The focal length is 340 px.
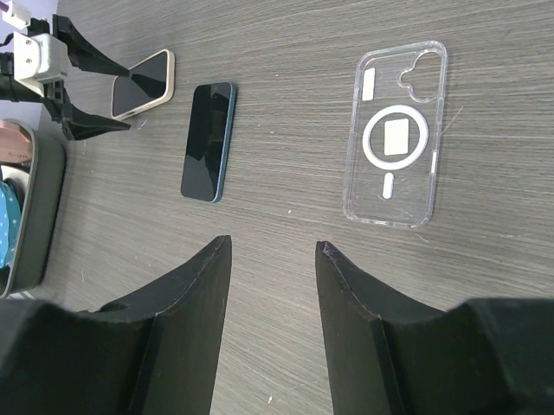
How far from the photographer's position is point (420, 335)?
0.146ft

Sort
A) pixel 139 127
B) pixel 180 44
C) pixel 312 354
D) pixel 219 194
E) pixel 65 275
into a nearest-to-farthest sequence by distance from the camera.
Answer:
pixel 312 354
pixel 219 194
pixel 180 44
pixel 139 127
pixel 65 275

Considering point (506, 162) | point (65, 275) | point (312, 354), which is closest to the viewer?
point (506, 162)

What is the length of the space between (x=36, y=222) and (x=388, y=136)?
664mm

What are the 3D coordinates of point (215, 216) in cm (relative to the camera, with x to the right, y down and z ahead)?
(-7.6, 1.1, 41.1)

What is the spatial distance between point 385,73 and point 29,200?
0.647m

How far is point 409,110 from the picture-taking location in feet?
0.932

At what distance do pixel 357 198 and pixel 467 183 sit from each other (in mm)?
88

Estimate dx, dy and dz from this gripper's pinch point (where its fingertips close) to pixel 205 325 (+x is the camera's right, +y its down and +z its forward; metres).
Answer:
(-0.019, 0.017, -0.050)

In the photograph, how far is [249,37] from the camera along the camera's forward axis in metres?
0.401

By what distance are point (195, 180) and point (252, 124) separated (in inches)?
4.13

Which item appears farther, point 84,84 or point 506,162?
point 84,84

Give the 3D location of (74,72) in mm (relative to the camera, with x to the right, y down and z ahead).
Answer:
(-410, -272, 675)

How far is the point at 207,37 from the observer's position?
1.465 ft

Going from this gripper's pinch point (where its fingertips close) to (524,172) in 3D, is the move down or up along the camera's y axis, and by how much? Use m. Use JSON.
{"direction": "up", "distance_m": 0.042}

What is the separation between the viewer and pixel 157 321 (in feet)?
0.201

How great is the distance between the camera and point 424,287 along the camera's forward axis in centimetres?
26.8

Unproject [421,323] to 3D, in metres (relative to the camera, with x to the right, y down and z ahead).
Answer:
(0.018, 0.015, 0.042)

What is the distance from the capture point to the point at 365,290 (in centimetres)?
8.8

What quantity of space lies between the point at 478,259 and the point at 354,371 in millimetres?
217

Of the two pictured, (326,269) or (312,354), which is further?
(312,354)

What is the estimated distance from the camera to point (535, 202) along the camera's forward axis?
231mm

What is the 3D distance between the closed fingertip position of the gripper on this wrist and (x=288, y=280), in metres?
0.202

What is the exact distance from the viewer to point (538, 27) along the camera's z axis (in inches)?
9.38

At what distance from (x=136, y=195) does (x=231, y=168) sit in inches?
7.76

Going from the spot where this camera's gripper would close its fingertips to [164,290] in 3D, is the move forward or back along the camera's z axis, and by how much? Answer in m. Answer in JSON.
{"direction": "back", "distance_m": 0.063}

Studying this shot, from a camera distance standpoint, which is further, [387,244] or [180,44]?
[180,44]
